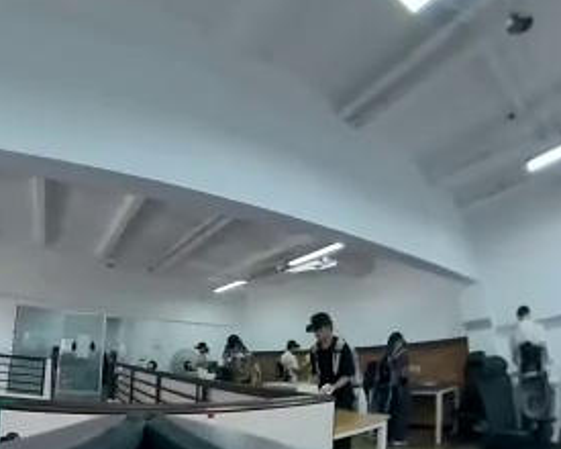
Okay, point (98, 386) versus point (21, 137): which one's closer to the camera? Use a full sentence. In the comparison between point (98, 386) and point (21, 137), the closer to the camera is point (21, 137).
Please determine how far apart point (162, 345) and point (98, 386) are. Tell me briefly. Straight-line distance, point (162, 345) to point (98, 386): 1.60 m.
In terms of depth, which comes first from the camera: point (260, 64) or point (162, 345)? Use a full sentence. Comparing point (260, 64) and point (162, 345), the smaller distance from the camera belongs to point (260, 64).
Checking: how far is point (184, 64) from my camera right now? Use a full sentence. The range from the camera to point (184, 64) is 2.11 m.
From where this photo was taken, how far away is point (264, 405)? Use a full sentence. The distance between the lens and point (264, 405) is 1.46 m.
